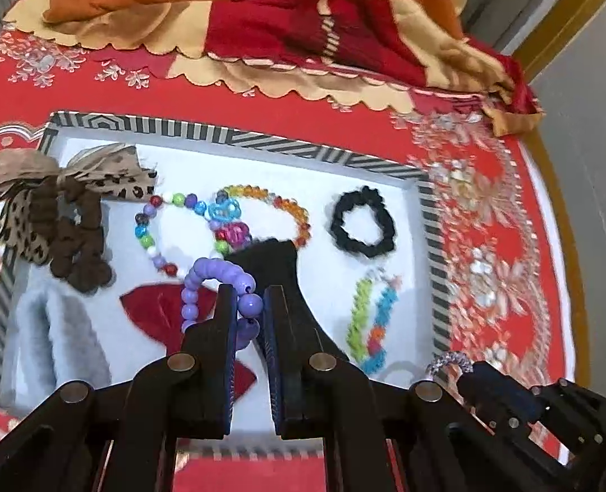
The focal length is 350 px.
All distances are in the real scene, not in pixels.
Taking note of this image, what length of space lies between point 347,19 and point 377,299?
1.079 feet

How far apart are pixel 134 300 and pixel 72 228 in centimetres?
6.7

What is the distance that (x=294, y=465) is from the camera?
0.224 metres

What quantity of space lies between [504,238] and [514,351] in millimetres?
133

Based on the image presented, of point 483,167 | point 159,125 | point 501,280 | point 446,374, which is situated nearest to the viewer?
point 159,125

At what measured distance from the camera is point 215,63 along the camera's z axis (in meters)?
0.302

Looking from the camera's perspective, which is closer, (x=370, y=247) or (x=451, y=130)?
(x=370, y=247)

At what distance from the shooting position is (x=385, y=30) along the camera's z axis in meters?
0.364

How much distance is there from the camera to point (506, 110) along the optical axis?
444 mm

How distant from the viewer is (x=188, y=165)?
10.30 inches

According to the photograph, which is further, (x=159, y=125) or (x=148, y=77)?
(x=148, y=77)

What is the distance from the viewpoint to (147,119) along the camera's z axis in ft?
0.738

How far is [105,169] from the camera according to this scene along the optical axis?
20.9 centimetres

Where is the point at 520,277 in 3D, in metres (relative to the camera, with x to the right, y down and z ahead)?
(0.268, 0.043, 0.361)

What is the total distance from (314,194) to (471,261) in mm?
188

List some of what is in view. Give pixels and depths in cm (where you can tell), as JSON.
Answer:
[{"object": "purple bracelet", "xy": [210, 280]}, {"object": "tray", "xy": [229, 137], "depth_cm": 25.2}]

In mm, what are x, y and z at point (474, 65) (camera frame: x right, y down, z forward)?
(248, -236, 389)

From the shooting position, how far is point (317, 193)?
29.4 centimetres
